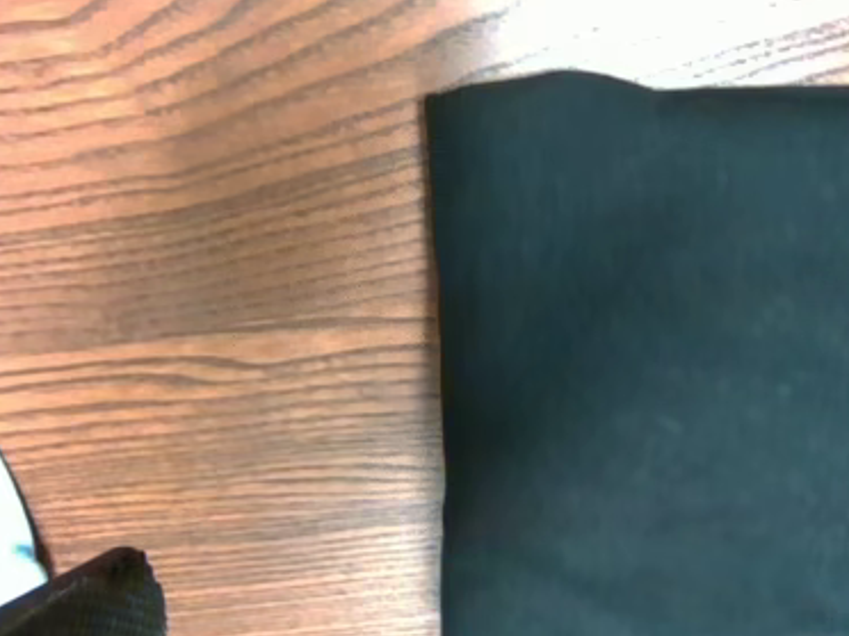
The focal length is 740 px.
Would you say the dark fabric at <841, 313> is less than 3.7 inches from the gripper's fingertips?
No.
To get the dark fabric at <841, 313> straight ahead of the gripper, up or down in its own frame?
Down.
